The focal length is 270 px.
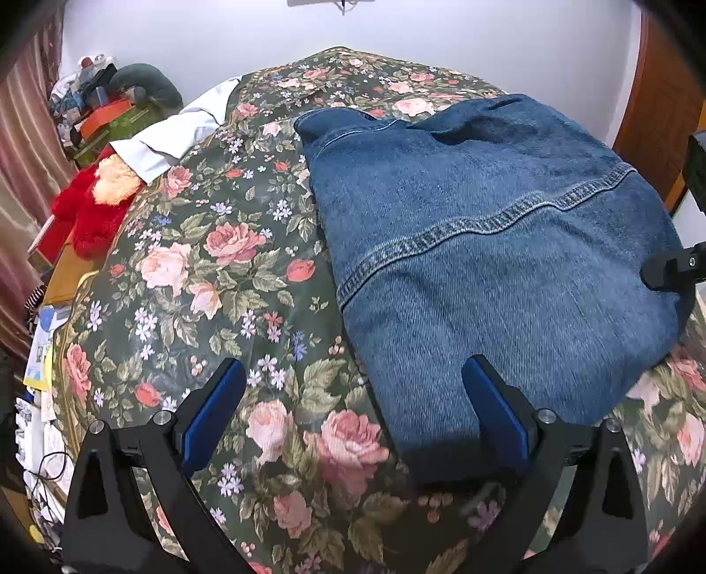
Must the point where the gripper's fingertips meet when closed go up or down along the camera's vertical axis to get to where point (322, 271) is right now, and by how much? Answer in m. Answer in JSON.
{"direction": "up", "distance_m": 0.048}

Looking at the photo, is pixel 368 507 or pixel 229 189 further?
pixel 229 189

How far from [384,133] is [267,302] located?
179 millimetres

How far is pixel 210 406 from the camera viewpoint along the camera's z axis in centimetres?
7.4

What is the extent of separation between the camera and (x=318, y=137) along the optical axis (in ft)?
0.74

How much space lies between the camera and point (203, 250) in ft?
0.79

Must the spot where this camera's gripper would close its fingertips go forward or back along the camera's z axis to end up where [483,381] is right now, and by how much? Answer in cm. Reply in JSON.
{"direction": "back", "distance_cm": 4.3}

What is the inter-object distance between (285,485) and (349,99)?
61.5cm

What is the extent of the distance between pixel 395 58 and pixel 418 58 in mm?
127

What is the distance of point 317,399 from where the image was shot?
0.595ft

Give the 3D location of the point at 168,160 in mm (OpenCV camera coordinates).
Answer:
(-353, -238, 392)

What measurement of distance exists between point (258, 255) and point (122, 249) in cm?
16.1

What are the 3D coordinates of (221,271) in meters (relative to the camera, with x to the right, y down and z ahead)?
(-0.125, -0.013, 0.238)

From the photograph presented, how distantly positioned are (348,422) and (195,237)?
22.8cm

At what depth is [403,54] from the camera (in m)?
1.01

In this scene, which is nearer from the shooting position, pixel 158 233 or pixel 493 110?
pixel 493 110

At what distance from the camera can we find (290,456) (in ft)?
0.52

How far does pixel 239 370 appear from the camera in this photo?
0.330 feet

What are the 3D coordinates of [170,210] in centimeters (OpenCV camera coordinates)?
(-22.1, -9.0, 26.6)

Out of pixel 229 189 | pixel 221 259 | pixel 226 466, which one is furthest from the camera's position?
pixel 229 189

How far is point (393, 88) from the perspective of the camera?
0.50m

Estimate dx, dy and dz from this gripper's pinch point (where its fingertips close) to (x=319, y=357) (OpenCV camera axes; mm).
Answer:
(-25, 21, 73)

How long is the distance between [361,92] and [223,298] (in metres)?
0.52

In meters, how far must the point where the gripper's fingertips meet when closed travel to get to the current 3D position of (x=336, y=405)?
0.07

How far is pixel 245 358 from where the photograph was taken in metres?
0.20

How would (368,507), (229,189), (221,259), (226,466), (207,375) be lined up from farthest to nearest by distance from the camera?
(229,189), (221,259), (207,375), (226,466), (368,507)

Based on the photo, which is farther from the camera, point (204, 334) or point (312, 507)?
point (204, 334)
